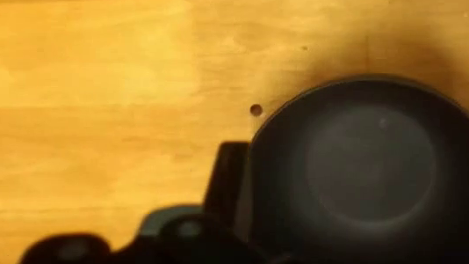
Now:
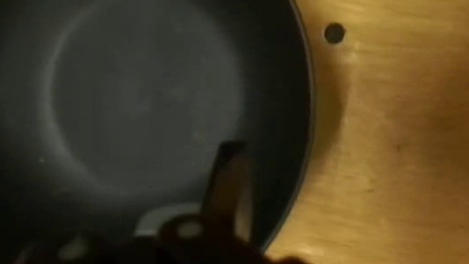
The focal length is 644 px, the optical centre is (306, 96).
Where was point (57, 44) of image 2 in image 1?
[309, 149]
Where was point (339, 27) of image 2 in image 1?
out of view
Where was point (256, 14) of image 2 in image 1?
[444, 118]
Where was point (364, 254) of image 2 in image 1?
out of view
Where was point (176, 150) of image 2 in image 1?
[399, 194]
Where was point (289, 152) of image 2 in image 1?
out of view
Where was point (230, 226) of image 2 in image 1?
on the gripper
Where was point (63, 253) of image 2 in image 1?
on the gripper
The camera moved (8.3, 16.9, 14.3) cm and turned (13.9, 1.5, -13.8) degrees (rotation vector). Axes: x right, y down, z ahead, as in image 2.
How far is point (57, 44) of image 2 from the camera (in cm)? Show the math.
In image 1: (309, 149)
Lens distortion: small
With the camera's turn undone = (309, 149) rotated by (-13.9, -1.5, 13.8) degrees = (259, 308)
Parallax in y = 308 - 44 = 264 px
Pixels from centre = 308 - 96 = 212 px
Depth = (focal length × move down - pixels from centre × move ahead) / parallax = (644 × 16.9 - 212 × 14.3) / 264 = (10883.6 - 3031.6) / 264 = 7852 / 264 = 29.7 cm
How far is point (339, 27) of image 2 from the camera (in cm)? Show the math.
In image 1: out of view, so can't triangulate
Depth by eye ≈ 28.6 cm
